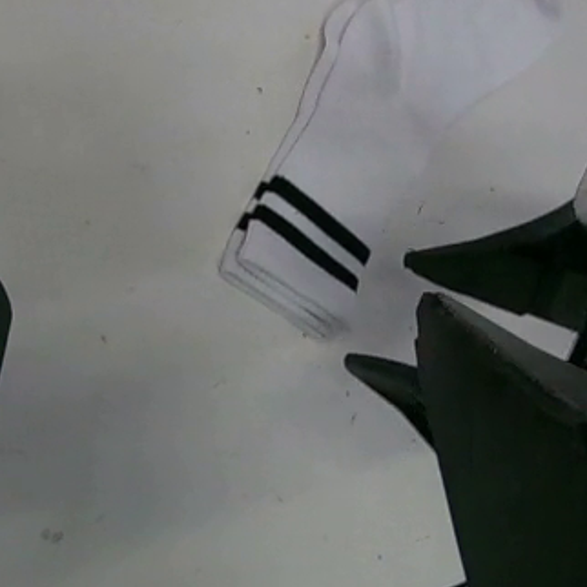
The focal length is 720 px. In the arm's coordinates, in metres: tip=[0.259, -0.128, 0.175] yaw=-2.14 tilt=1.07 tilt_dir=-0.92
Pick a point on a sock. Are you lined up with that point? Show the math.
Sock: pixel (420, 51)
Going straight down, the gripper lands at: (6, 290)
Offset right in the picture ≈ 0.226 m
Offset up in the picture ≈ 0.138 m
Picture right, in the arm's axes = (cos(yaw), sin(yaw)) = (cos(-2.14), sin(-2.14)) = (-0.539, -0.842)
Picture up, in the arm's axes = (-sin(yaw), cos(yaw)) = (0.842, -0.539)
Move = offset right × picture right + offset up × picture up = 0.226 × (-0.539, -0.842) + 0.138 × (0.842, -0.539) = (-0.006, -0.265) m
New position = tip + move = (0.259, -0.128) + (-0.006, -0.265) = (0.253, -0.393) m
Length of the move = √((-0.006)² + (-0.265)²) = 0.265 m
Lined up (within 0.02 m)? 0.265 ≥ 0.02, so no
